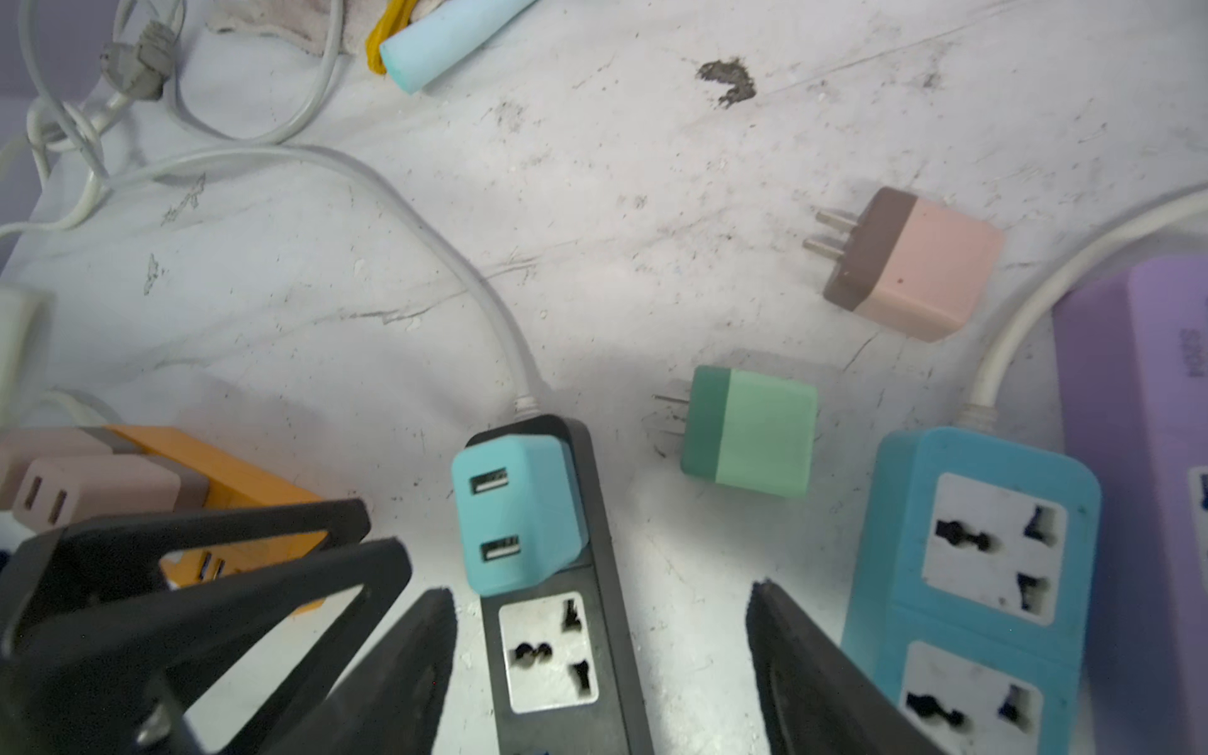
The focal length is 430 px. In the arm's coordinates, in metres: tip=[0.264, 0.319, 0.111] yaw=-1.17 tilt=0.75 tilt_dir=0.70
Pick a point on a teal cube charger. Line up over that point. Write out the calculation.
Teal cube charger: pixel (516, 516)
Spot straight below the gripper: (651, 544)
Gap right in the image ≈ -0.028 m
Gap up in the image ≈ 0.016 m
Image right, in the arm's axes = (cos(yaw), sin(yaw)) = (cos(-1.17), sin(-1.17)) = (0.390, -0.921)
Image up, in the arm's axes = (-sin(yaw), cos(yaw)) = (0.921, 0.390)
Move = gap right × image right + gap up × image up = -0.028 × (0.390, -0.921) + 0.016 × (0.921, 0.390) = (0.004, 0.032) m
Target = tip + move = (0.264, 0.319) + (0.004, 0.032) = (0.268, 0.351) m
Length of the move = √(0.004² + 0.032²) = 0.032 m
Already lined up (within 0.02 m)? 0.032 ≥ 0.02, so no
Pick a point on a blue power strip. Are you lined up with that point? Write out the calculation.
Blue power strip: pixel (980, 555)
Spot straight below the gripper: (651, 544)
Gap right in the image ≈ 0.106 m
Gap up in the image ≈ 0.003 m
Image right, in the arm's axes = (cos(yaw), sin(yaw)) = (cos(-1.17), sin(-1.17)) = (0.390, -0.921)
Image up, in the arm's axes = (-sin(yaw), cos(yaw)) = (0.921, 0.390)
Move = gap right × image right + gap up × image up = 0.106 × (0.390, -0.921) + 0.003 × (0.921, 0.390) = (0.044, -0.096) m
Target = tip + move = (0.264, 0.319) + (0.044, -0.096) = (0.308, 0.223) m
Length of the move = √(0.044² + (-0.096)²) = 0.106 m
Lined up (within 0.02 m)? 0.106 ≥ 0.02, so no
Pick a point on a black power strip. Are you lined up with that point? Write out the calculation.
Black power strip: pixel (555, 653)
Spot straight below the gripper: (651, 544)
Gap right in the image ≈ -0.032 m
Gap up in the image ≈ -0.032 m
Image right, in the arm's axes = (cos(yaw), sin(yaw)) = (cos(-1.17), sin(-1.17)) = (0.390, -0.921)
Image up, in the arm's axes = (-sin(yaw), cos(yaw)) = (0.921, 0.390)
Move = gap right × image right + gap up × image up = -0.032 × (0.390, -0.921) + (-0.032) × (0.921, 0.390) = (-0.042, 0.017) m
Target = tip + move = (0.264, 0.319) + (-0.042, 0.017) = (0.222, 0.336) m
Length of the move = √((-0.042)² + 0.017²) = 0.045 m
Lined up (within 0.02 m)? 0.045 ≥ 0.02, so no
